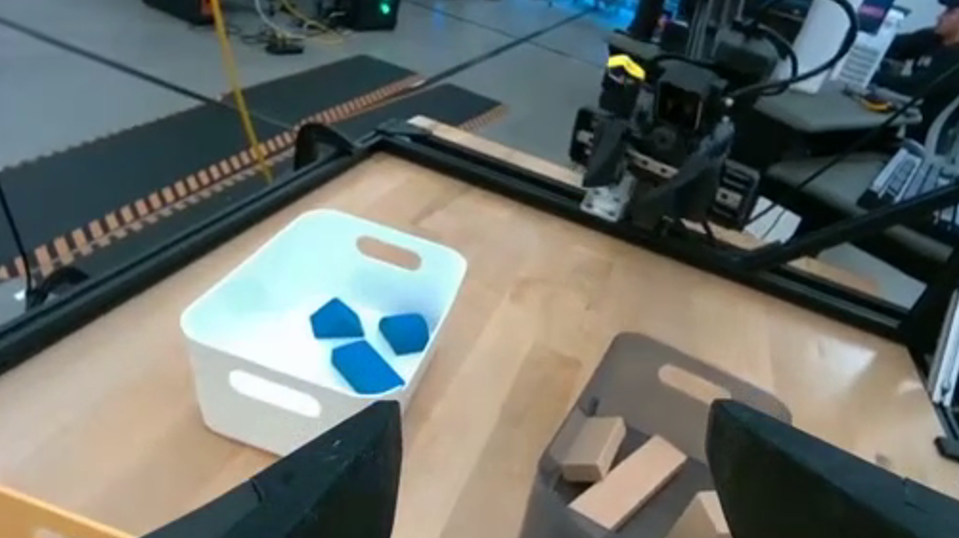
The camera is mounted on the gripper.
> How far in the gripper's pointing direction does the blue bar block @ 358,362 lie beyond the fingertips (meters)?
0.332
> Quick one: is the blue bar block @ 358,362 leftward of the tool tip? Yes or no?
yes
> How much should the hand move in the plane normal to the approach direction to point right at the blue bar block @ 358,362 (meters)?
0.123 left / 0.132 down
